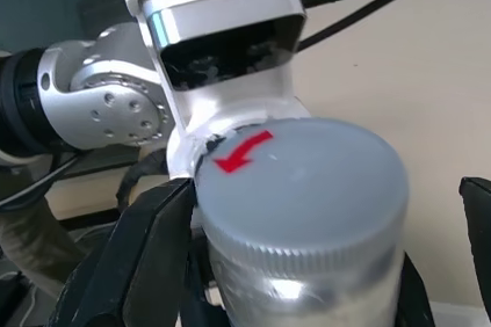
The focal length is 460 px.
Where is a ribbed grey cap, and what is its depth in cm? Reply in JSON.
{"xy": [312, 200], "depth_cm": 10.2}
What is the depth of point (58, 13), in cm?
99.9
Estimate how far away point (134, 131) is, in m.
0.217
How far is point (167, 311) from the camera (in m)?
0.096
